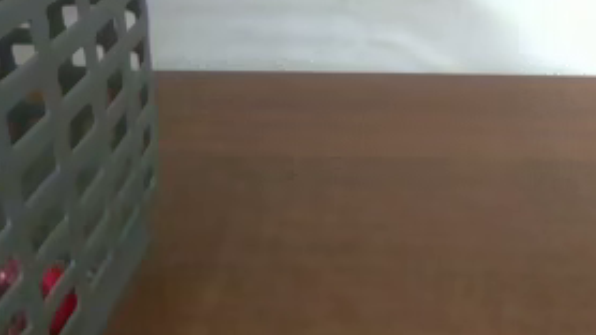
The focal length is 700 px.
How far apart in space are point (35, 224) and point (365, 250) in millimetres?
195

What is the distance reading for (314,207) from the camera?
1.456 feet

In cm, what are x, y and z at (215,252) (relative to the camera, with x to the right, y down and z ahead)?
(-4.6, 4.9, 41.1)

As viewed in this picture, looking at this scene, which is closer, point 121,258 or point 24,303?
point 24,303

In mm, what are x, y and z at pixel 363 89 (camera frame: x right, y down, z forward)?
(58, -67, 600)

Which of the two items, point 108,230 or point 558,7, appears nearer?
point 108,230

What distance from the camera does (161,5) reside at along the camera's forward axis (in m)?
0.643

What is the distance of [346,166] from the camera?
487 millimetres

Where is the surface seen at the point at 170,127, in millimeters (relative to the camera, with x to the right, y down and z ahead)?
(-97, -31, 557)

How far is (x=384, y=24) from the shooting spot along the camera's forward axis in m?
0.613

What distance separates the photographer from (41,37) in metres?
0.248

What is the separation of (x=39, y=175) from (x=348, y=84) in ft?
1.225

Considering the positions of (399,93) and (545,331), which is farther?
(399,93)

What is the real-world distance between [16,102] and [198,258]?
0.613 ft

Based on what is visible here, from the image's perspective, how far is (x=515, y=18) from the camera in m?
0.586

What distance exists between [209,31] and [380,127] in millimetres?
205

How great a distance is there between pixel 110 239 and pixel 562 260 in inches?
9.48

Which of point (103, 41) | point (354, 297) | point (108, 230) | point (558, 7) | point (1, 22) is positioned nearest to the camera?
point (1, 22)

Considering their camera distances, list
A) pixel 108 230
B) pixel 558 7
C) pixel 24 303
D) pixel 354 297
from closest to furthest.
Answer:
1. pixel 24 303
2. pixel 108 230
3. pixel 354 297
4. pixel 558 7

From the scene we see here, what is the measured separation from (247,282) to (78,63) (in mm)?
151

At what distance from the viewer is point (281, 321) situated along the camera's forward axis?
1.170 feet

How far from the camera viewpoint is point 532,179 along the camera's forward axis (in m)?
0.453

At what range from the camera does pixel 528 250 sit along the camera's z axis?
389 mm
